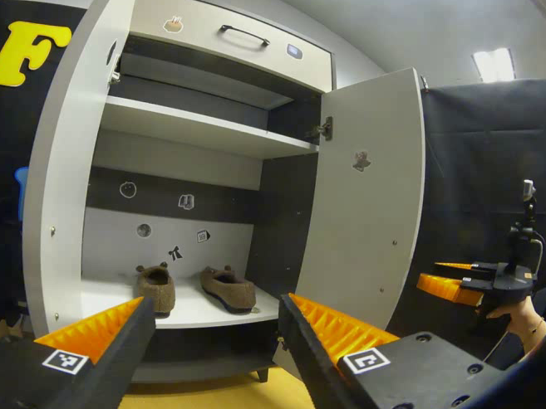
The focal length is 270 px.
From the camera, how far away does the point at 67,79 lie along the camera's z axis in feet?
0.41

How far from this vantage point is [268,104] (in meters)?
0.75

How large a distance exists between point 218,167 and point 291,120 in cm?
25.4

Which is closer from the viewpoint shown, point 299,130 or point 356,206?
point 356,206

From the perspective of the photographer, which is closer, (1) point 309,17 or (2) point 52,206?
(2) point 52,206

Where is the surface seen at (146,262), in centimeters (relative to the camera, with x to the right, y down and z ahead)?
(-33.1, 18.8, 64.6)

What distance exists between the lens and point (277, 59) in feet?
1.69

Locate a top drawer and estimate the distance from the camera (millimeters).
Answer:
[234, 38], 457 millimeters

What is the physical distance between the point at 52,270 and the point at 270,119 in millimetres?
758

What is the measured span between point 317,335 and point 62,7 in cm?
126.6

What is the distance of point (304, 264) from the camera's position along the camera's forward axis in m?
0.60

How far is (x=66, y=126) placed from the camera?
15.2cm

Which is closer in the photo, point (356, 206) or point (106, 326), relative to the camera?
point (106, 326)

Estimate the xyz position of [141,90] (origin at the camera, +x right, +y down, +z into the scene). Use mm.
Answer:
(-354, -357, 605)

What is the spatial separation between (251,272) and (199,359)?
336mm

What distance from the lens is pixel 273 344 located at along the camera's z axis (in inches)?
24.51

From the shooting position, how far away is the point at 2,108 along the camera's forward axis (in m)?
0.46

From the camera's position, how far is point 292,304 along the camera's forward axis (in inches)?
5.54
